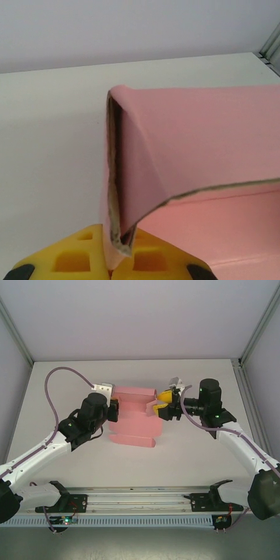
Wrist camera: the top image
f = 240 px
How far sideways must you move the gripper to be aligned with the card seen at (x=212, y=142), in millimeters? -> 24 mm to the right
